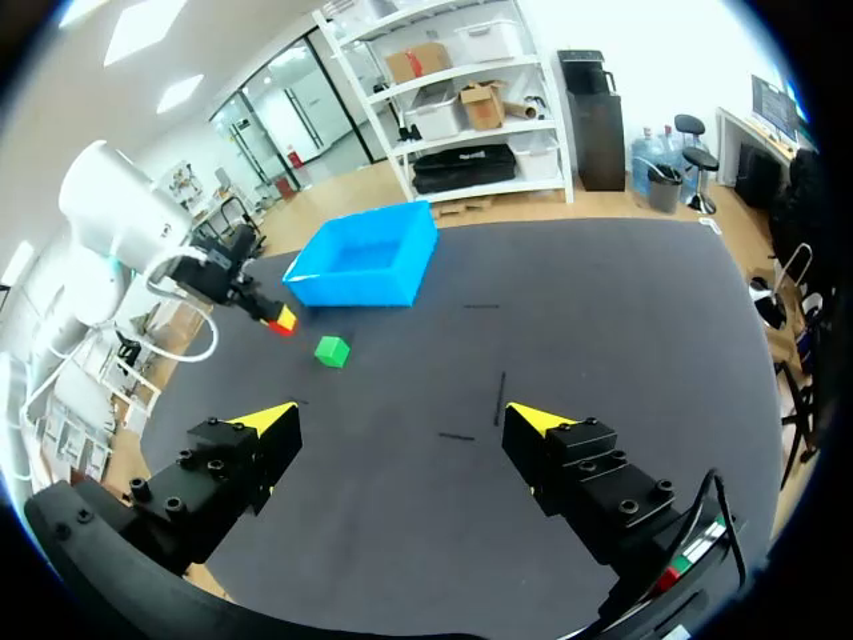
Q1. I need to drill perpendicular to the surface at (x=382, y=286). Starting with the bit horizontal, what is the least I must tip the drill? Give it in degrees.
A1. 2

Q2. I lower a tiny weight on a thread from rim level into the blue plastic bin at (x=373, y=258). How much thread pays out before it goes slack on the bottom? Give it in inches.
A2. 2.8

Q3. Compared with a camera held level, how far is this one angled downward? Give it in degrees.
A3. 47

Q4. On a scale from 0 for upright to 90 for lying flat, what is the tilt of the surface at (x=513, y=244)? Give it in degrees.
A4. 90

